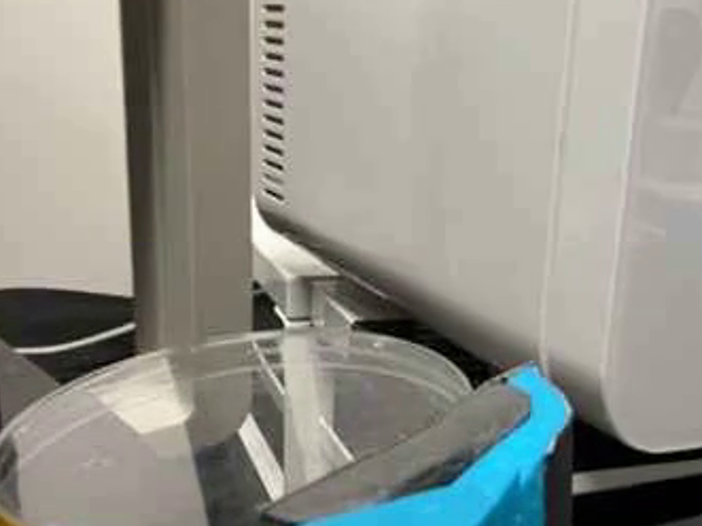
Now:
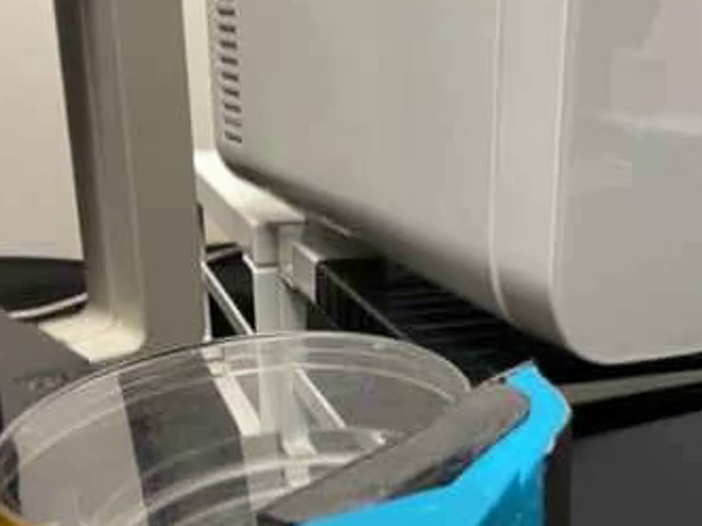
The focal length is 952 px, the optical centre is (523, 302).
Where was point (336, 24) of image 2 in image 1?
[387, 93]
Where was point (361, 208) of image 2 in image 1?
[402, 274]
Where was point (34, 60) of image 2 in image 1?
[74, 101]
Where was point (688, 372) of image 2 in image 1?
out of view
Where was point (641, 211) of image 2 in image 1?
[690, 296]
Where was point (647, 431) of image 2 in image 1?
[690, 520]
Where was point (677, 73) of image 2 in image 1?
out of view
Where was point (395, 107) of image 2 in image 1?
[444, 178]
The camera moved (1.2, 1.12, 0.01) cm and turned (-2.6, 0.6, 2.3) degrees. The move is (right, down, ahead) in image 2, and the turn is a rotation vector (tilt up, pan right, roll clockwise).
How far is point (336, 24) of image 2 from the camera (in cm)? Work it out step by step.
In image 1: (387, 93)
Lens distortion: small
With the camera's turn undone = (387, 93) rotated by (2.6, -0.6, -2.3) degrees = (366, 53)
Shift in x = 366 - 336 = 30 px
Pixels from centre = 366 - 523 = -157 px
Depth = (focal length * move right - pixels from centre * move ahead) / shift = (952 * 1.2 - (-157) * 0.01) / 30 = (1142.4 - (-1.57)) / 30 = 1143.97 / 30 = 38.1 cm
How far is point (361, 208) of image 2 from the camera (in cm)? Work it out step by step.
In image 1: (402, 274)
Lens distortion: small
With the camera's turn undone = (402, 274) rotated by (2.6, -0.6, -2.3) degrees = (390, 236)
Shift in x = 390 - 361 = 29 px
Pixels from centre = 390 - 523 = -133 px
Depth = (focal length * move right - pixels from centre * move ahead) / shift = (952 * 1.2 - (-133) * 0.01) / 29 = (1142.4 - (-1.33)) / 29 = 1143.73 / 29 = 39.4 cm
